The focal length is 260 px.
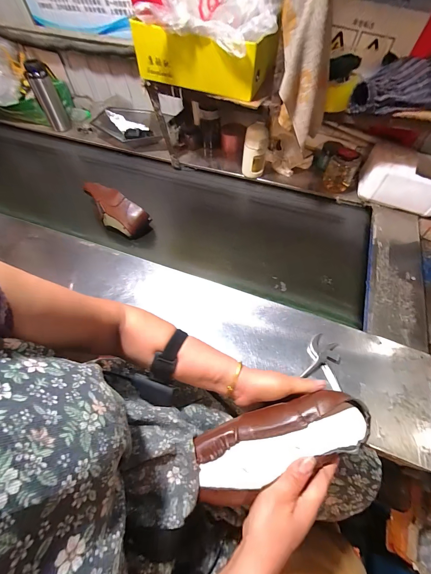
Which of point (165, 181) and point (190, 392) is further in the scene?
point (165, 181)

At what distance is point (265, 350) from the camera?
0.572 metres

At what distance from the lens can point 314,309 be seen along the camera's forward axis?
64.9 centimetres

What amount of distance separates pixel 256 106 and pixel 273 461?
0.797m

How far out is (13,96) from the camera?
1.021 metres

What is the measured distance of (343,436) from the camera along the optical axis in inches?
13.03

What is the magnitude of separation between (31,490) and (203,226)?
30.34 inches

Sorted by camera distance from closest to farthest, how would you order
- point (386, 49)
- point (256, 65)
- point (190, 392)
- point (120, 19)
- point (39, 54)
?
1. point (190, 392)
2. point (256, 65)
3. point (386, 49)
4. point (120, 19)
5. point (39, 54)

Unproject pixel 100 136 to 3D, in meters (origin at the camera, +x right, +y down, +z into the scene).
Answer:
(-0.468, -0.612, 1.056)

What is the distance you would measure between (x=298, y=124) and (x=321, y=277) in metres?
0.384

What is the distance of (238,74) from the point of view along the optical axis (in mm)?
661

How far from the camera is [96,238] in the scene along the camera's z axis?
0.796 metres

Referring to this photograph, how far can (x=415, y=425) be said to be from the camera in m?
0.485

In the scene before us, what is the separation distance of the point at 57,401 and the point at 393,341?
0.648 metres

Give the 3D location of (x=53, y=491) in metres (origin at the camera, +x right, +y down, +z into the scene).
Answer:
(-0.109, 0.137, 0.175)

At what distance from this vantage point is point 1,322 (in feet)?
0.699

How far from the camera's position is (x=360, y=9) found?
0.686 m

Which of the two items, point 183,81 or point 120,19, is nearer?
point 183,81

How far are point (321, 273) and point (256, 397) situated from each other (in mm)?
437

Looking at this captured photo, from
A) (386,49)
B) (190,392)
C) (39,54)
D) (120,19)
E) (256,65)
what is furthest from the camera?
(39,54)

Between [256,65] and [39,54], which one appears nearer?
[256,65]

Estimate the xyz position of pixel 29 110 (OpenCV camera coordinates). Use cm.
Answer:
(-74.3, -70.6, 104.2)

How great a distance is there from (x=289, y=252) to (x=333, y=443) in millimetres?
513
